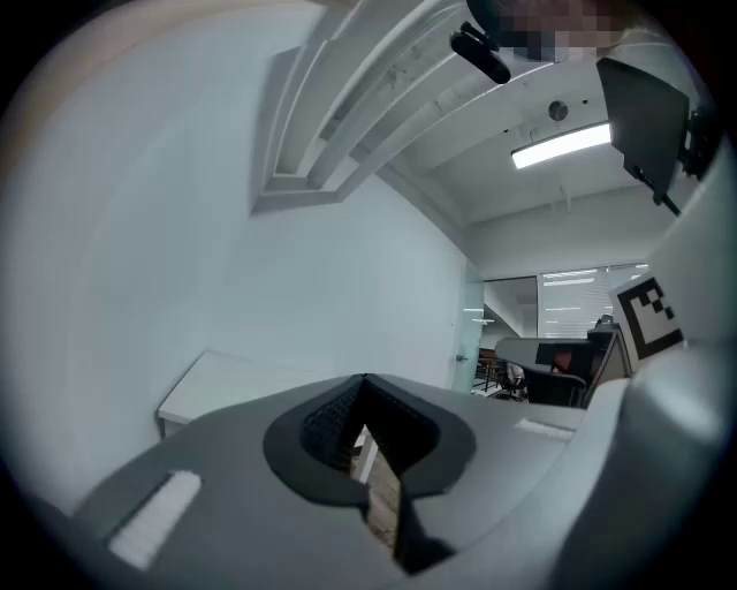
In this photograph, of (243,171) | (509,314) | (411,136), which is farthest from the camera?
(509,314)

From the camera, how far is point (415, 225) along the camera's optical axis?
1721 millimetres

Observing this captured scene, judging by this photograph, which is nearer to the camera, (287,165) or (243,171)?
(243,171)

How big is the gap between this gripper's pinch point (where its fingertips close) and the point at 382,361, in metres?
1.34

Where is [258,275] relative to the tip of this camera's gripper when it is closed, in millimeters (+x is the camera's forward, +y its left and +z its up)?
(781, 627, 158)

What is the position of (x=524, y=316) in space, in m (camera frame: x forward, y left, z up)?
(4.760, -5.372, -0.752)

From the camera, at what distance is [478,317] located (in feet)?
7.76

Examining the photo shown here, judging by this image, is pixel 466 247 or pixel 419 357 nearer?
pixel 419 357

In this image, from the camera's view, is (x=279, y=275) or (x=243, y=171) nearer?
(x=243, y=171)

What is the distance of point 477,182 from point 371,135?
5.841ft

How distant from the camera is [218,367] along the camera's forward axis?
72.4 cm

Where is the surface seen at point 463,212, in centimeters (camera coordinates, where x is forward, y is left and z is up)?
(287.9, -181.2, 155.3)

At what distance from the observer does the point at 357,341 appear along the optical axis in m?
1.23

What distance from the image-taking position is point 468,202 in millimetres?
2644

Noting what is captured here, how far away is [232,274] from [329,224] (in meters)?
0.71

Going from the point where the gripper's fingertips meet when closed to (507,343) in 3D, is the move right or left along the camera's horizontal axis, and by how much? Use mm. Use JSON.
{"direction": "right", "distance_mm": 165}

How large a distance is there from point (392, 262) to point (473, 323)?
1.68 meters

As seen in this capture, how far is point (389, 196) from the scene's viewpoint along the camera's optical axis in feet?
5.08

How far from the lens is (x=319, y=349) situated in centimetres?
107.0

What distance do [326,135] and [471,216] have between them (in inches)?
115.22

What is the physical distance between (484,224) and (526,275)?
1329 mm

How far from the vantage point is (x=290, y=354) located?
96.7cm

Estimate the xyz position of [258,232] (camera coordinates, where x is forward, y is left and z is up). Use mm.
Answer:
(895, 642, 367)

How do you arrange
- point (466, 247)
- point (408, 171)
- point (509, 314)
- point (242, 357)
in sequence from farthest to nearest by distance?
point (509, 314)
point (466, 247)
point (408, 171)
point (242, 357)

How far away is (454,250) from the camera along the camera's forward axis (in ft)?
7.16

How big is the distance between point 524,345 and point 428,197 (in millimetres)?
2618

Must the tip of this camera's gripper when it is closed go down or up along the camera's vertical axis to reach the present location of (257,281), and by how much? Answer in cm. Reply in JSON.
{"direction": "up", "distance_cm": 12.5}
